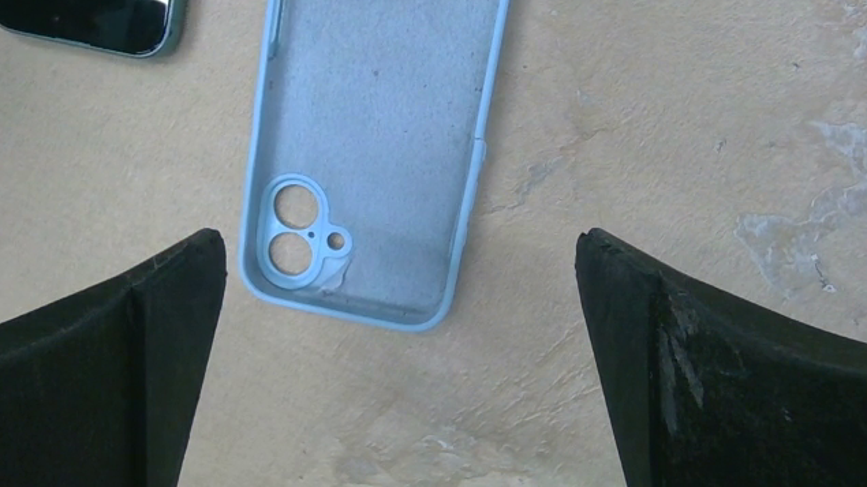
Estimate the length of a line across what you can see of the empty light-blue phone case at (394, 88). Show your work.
Actual size: about 7.8 cm
Edge pixels: (259, 69), (490, 102)
Size in the image = sqrt((490 - 259)^2 + (102 - 69)^2) = 233 px
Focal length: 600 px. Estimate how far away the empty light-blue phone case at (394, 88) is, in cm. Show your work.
Distance from the camera = focal length * actual size / size in the image = 600 * 7.8 / 233 = 20.1 cm
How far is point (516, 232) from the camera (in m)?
0.200
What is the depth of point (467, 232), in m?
0.203
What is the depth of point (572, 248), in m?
0.198
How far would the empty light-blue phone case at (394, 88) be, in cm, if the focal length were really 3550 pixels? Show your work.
Distance from the camera = focal length * actual size / size in the image = 3550 * 7.8 / 233 = 118.8 cm
